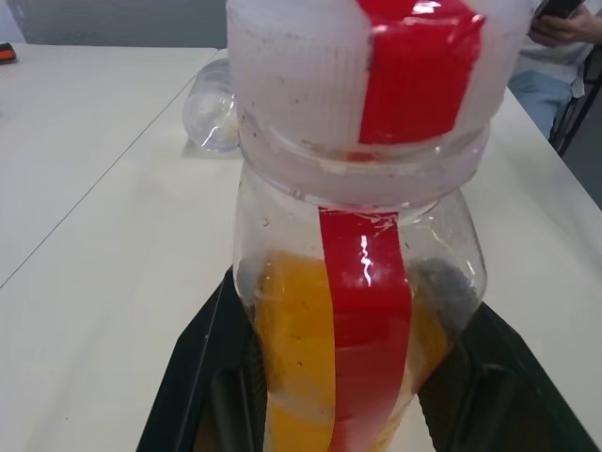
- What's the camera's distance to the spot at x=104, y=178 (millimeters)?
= 308
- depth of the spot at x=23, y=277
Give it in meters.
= 0.229
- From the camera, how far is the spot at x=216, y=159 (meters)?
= 0.328
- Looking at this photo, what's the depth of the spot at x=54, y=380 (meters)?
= 0.179
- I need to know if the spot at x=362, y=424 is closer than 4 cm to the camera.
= Nope.
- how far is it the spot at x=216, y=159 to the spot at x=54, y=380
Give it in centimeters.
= 20.6
